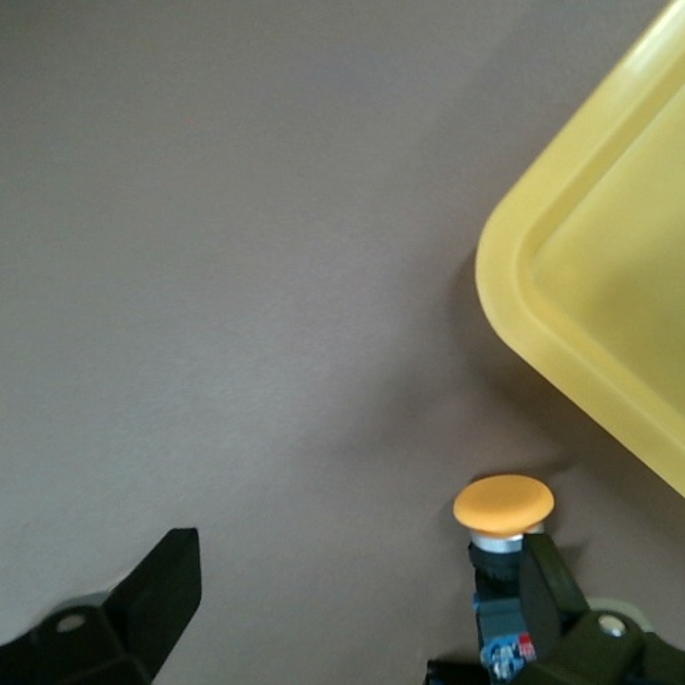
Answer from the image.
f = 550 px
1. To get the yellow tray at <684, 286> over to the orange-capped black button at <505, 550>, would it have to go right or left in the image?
Left.
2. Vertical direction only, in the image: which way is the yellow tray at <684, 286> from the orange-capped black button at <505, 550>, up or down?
Up.
